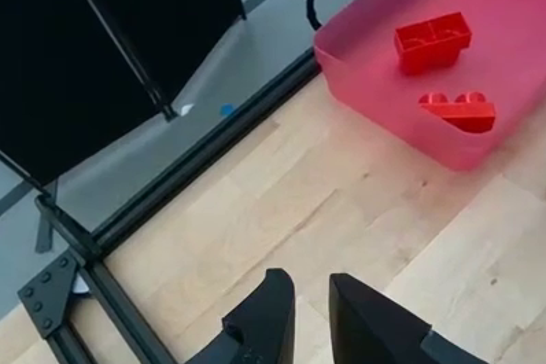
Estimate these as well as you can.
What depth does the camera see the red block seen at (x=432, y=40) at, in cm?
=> Depth: 42.0 cm.
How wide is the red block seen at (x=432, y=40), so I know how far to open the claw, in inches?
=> 1.8 in or so.
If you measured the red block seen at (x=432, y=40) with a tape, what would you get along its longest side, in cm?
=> 6.7 cm, roughly.
